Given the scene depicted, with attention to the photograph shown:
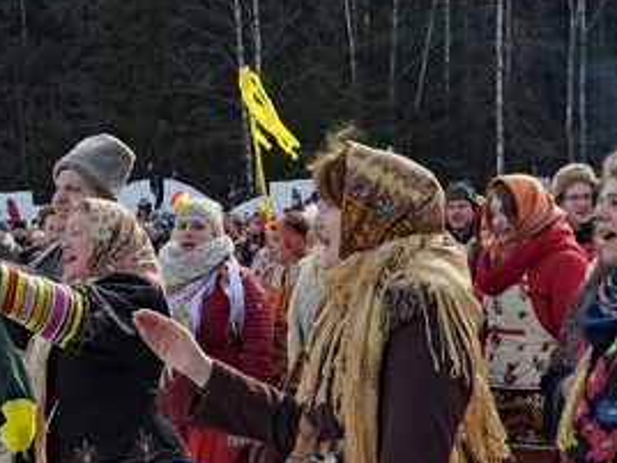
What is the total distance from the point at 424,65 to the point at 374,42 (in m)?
1.45

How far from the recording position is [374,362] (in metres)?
2.43

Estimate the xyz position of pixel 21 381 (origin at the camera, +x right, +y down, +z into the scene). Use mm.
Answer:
(-1037, 541, 3941)

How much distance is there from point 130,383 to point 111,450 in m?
0.21

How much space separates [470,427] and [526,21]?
97.3 ft

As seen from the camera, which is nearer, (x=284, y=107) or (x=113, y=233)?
(x=113, y=233)

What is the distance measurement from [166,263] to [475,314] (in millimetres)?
2892

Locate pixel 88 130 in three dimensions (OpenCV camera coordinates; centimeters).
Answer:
(-627, -288, 3142)

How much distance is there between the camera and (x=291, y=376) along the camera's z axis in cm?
335

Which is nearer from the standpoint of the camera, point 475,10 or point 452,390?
point 452,390

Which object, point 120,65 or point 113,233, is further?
point 120,65

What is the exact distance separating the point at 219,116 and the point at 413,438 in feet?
92.1

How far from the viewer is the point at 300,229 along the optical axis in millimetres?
5819

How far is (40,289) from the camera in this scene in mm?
2970

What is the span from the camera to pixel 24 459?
3.92 m

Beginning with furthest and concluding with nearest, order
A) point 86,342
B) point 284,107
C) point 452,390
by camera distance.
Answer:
1. point 284,107
2. point 86,342
3. point 452,390

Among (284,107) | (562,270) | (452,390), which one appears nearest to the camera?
(452,390)

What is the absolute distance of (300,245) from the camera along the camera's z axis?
590cm

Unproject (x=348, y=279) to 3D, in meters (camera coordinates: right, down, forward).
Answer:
(0.09, 0.11, 2.56)

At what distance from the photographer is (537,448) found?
14.9ft

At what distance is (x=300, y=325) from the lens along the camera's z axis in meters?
3.60

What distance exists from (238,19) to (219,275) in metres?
22.6

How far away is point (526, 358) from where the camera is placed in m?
4.63
